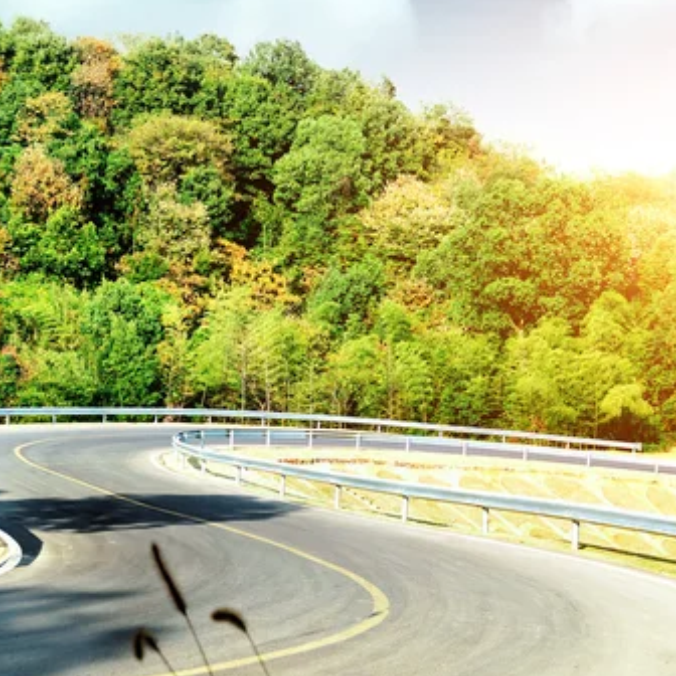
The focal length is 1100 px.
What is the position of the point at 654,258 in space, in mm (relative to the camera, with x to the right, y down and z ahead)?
(20556, -5146, 71892)

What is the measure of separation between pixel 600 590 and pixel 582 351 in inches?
2043

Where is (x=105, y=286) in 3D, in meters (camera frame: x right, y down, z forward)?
(-14.62, -3.22, 68.83)

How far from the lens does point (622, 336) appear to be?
2590 inches

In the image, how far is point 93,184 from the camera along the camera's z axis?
77.4 m

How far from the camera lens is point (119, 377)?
60779mm

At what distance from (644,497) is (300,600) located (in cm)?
2984

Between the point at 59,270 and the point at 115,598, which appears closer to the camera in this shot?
the point at 115,598

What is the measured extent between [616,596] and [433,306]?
196 feet

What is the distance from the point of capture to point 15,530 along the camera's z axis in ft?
61.7

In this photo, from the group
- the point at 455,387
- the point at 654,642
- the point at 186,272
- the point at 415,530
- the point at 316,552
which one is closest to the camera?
the point at 654,642

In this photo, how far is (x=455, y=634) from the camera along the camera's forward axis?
11.5 metres

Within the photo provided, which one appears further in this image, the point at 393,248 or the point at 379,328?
the point at 393,248

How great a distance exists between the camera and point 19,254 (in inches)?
2846

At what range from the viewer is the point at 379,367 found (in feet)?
206

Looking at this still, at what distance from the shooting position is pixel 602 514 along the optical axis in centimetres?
1901

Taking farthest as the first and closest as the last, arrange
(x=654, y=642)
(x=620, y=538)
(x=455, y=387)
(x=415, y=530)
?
1. (x=455, y=387)
2. (x=620, y=538)
3. (x=415, y=530)
4. (x=654, y=642)

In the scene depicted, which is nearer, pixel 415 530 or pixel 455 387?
pixel 415 530

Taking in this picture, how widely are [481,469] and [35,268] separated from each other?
40.2 meters

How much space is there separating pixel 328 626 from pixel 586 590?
15.8 ft

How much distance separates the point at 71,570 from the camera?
14766 millimetres

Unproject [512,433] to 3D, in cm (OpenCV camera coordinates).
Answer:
(790, 435, 5002)

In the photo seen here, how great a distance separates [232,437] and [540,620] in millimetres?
36624
